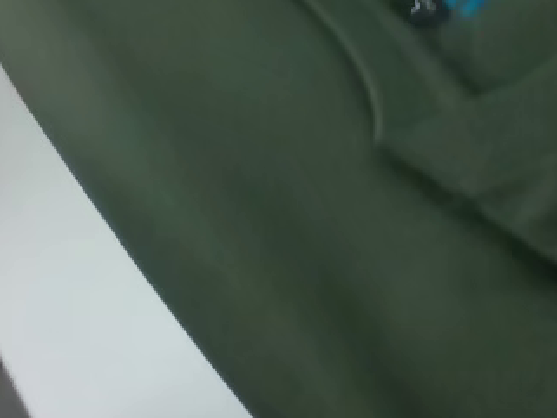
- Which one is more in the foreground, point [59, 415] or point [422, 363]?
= point [422, 363]
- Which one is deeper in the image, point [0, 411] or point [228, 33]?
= point [0, 411]
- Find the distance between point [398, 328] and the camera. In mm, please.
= 279
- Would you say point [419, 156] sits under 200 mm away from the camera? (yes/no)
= No.
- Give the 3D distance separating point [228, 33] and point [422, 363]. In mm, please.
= 122
